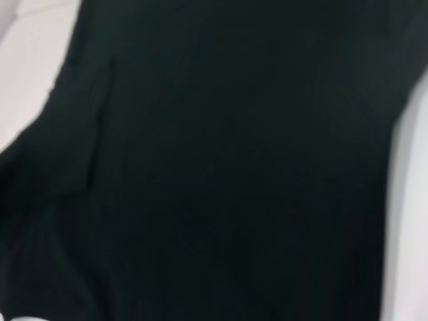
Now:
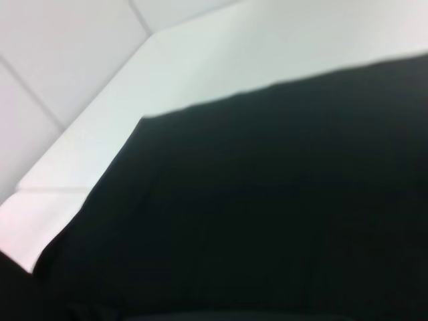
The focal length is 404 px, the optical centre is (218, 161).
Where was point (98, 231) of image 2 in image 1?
[103, 31]
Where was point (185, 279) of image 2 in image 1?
[204, 53]
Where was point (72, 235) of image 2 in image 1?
[77, 42]
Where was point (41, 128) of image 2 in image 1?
out of view
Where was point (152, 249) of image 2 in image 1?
[164, 35]
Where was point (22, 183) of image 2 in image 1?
[16, 9]
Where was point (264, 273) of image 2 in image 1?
[292, 26]
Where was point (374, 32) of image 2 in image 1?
out of view
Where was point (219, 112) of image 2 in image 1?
out of view
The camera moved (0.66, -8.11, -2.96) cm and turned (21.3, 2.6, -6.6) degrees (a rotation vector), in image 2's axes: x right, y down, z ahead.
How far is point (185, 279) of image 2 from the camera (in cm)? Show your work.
Same point in image 1: (204, 53)
Lens distortion: small
With the camera's turn undone = (204, 53) rotated by (-21.3, -2.6, 6.6) degrees = (190, 204)
Parallax in y = 204 - 279 = -75 px
Pixels from centre = 204 - 161 = 43 px
Depth = (focal length * move down - pixels from centre * move ahead) / parallax = (404 * (-8.11) - 43 * (-2.96)) / (-75) = (-3276.44 - (-127.28)) / (-75) = -3149.16 / (-75) = 42.0 cm
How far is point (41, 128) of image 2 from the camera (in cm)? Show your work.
Same point in image 1: out of view, so can't triangulate
Estimated depth ~ 92.2 cm
